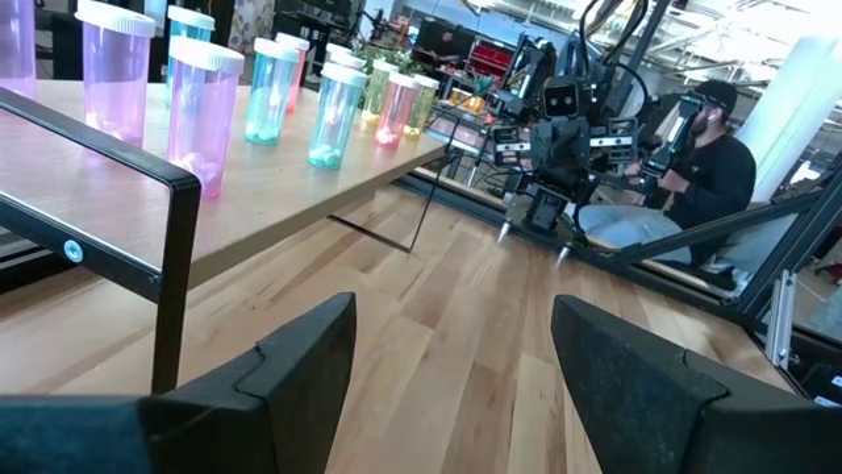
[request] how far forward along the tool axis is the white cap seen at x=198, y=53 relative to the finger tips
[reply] 7.6 centimeters
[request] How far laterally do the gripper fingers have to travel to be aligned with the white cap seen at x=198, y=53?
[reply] Left by 9.5 centimeters
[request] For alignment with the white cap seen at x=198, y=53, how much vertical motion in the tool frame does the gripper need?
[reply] Up by 6.7 centimeters
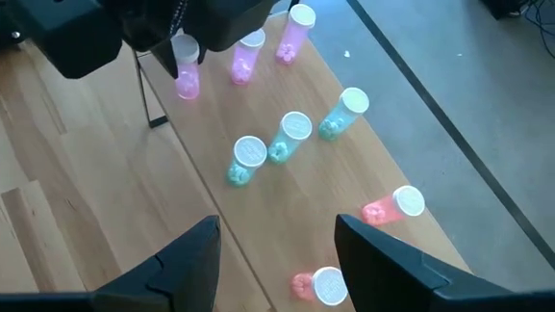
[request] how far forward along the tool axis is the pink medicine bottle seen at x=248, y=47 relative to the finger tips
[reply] 21.0 centimeters
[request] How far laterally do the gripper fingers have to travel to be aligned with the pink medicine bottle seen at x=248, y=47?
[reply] Left by 1.6 centimeters
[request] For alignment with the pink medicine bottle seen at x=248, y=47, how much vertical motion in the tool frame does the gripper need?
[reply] Up by 6.3 centimeters
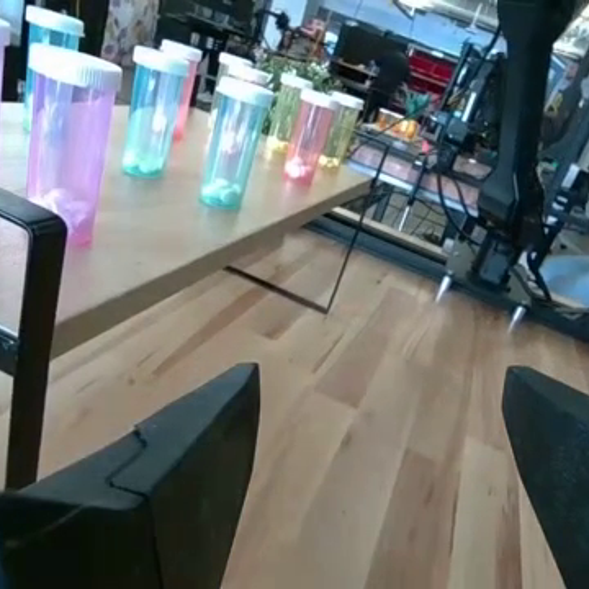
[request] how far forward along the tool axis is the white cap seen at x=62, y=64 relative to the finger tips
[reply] 7.6 centimeters
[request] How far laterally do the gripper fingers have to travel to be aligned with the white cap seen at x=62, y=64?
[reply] Left by 9.5 centimeters
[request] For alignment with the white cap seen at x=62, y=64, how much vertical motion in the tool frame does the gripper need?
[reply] Up by 6.8 centimeters
